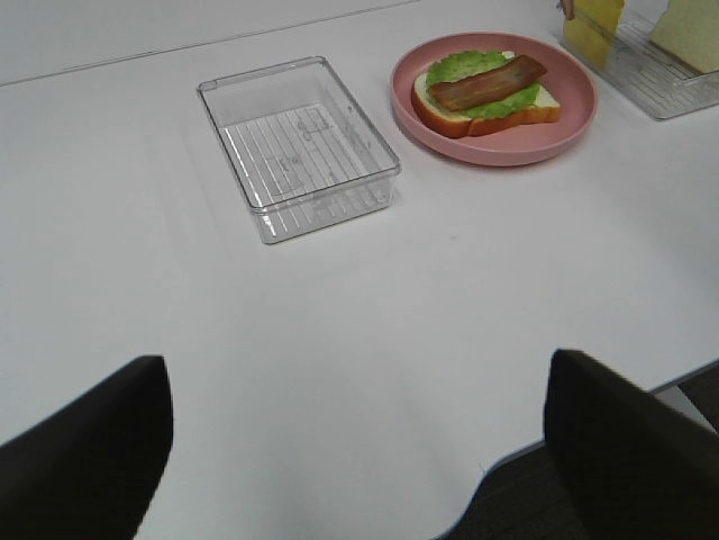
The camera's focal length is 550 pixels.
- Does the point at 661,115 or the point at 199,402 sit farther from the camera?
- the point at 661,115
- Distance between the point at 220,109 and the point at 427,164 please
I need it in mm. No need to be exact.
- around 216 mm
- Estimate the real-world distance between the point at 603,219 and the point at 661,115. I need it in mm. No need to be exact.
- around 177 mm
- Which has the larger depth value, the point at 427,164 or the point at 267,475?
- the point at 427,164
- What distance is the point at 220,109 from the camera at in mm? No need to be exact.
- around 563 mm
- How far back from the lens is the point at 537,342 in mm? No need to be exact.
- around 410 mm
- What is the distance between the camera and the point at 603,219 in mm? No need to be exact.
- around 491 mm
